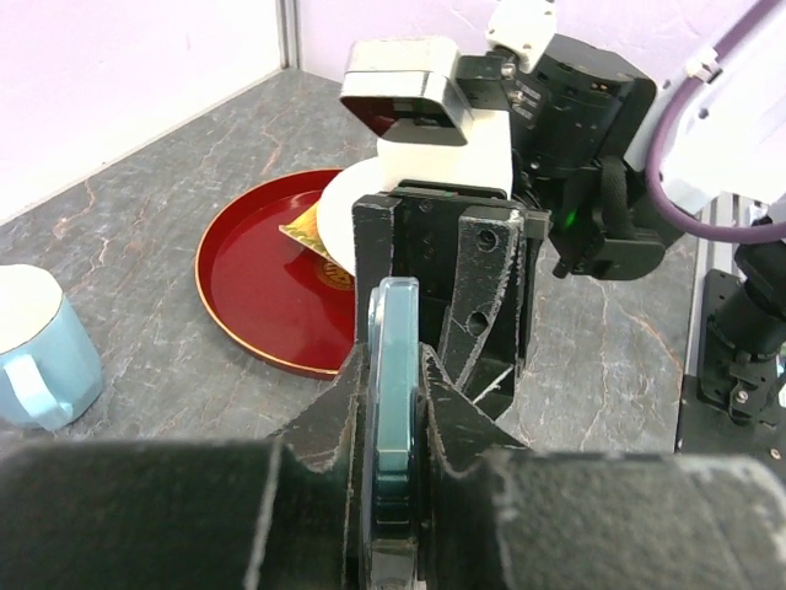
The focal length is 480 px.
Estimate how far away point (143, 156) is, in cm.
62.3
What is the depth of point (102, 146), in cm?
62.1
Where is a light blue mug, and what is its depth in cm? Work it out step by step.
Position in the image: (50, 361)
Opposite edges: (51, 275), (51, 429)
Apparent size = 429 - 275 = 154 px
Physical size ≈ 10.4 cm
Distance from the camera = focal length × physical size / apparent size = 480 × 10.4 / 154 = 32.4 cm
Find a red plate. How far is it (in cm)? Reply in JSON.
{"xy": [283, 301], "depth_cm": 47.8}
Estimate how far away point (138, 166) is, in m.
0.608
